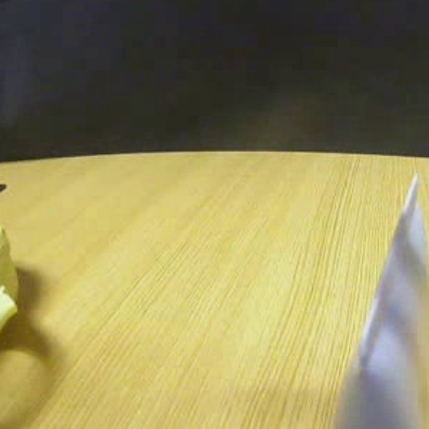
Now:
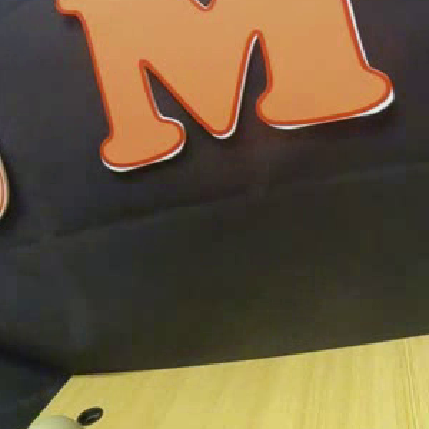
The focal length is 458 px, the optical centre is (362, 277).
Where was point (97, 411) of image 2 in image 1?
[1, 187]
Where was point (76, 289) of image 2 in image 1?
[25, 58]
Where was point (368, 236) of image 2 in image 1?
[339, 19]
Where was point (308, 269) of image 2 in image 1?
[264, 47]
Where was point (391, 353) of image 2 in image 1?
[333, 167]
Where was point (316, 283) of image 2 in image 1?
[269, 66]
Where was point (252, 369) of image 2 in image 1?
[176, 165]
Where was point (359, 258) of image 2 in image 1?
[324, 43]
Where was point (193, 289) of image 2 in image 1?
[138, 59]
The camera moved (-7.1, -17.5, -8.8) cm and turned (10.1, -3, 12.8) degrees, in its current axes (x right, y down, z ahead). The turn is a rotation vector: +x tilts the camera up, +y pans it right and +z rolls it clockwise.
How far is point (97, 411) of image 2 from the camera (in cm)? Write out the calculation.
In image 1: (1, 187)
Lens distortion: too large to triangulate
Depth by eye ≈ 63.7 cm
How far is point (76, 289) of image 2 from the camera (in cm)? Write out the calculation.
In image 1: (25, 58)
Lens distortion: too large to triangulate
Depth by eye ≈ 60.1 cm
